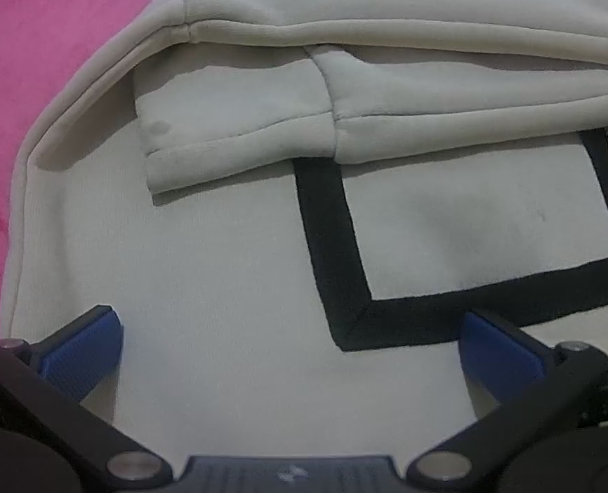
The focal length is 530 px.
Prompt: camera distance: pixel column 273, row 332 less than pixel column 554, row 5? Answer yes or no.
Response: yes

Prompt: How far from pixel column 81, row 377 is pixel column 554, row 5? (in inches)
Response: About 8.4 inches apart.

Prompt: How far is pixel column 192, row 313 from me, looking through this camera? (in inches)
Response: It's about 5.9 inches away.

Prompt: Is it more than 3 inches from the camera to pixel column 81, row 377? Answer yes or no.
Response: yes

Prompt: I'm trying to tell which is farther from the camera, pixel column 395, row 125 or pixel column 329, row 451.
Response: It would be pixel column 395, row 125.

